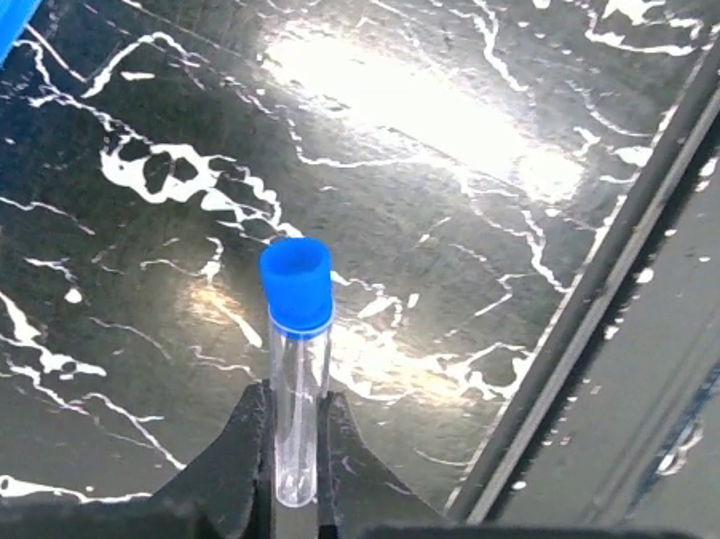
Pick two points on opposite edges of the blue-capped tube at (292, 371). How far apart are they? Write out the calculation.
True size ≈ 1.2 cm
Opposite edges: (270, 373), (328, 370)
Size in the image = √((328 - 270)² + (373 - 370)²) = 58 px
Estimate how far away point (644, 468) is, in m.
0.30
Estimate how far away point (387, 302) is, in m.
0.27
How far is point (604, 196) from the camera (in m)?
0.26
